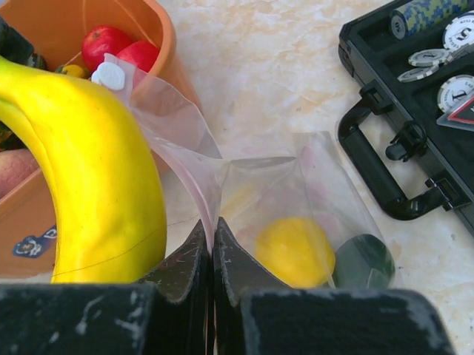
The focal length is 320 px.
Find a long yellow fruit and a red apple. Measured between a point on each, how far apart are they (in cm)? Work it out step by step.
Long yellow fruit: pixel (69, 118), depth ≈ 10.9 cm
Red apple: pixel (106, 40), depth ≈ 44.2 cm
Difference across the image ≈ 20.4 cm
Depth difference = 44.2 − 10.9 = 33.3 cm
Straight-line distance = √(difference across the image² + depth difference²) = √(20.4² + 33.3²) = 39.1 cm
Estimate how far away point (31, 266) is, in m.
0.383
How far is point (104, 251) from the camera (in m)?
0.104
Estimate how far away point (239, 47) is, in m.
0.487
